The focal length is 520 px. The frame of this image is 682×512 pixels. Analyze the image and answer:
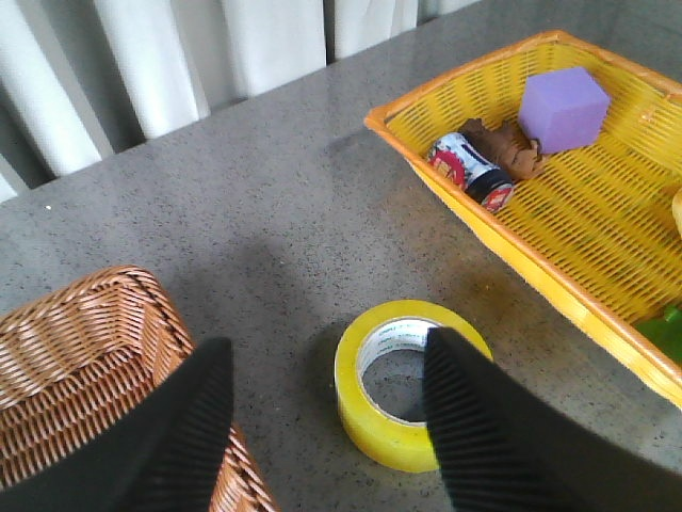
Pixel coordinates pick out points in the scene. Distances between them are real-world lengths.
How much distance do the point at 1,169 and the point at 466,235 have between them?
1.567 feet

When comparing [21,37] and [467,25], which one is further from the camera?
[467,25]

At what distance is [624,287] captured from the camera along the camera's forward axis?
43.7 centimetres

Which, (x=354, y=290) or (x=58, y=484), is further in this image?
(x=354, y=290)

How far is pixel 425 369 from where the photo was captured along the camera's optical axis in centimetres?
11.7

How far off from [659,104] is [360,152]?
0.305 m

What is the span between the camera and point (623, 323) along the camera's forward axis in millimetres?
348

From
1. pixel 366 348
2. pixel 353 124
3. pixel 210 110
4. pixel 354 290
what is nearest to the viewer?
pixel 366 348

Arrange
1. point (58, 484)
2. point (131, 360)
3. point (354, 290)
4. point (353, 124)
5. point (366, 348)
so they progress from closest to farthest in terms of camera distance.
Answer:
point (58, 484)
point (366, 348)
point (131, 360)
point (354, 290)
point (353, 124)

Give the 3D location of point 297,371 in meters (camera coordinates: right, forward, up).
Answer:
(-0.035, 0.423, -0.112)

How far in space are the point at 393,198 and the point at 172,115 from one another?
285mm

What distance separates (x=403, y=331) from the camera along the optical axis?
0.403 metres

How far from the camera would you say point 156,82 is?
0.582m

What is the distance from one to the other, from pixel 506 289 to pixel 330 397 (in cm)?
17.6

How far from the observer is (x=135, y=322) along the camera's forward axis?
41.9 centimetres

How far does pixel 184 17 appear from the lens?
555mm

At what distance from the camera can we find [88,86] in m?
0.565

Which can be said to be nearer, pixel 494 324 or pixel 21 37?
pixel 494 324

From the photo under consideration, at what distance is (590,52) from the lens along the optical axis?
0.574 m

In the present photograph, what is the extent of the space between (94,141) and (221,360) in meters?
0.552

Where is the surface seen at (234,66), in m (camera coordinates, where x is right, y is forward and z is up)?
(-0.131, 0.648, 0.204)

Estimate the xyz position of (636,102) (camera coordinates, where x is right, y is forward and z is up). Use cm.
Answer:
(30.5, 54.5, 13.4)

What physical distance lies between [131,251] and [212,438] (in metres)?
0.452
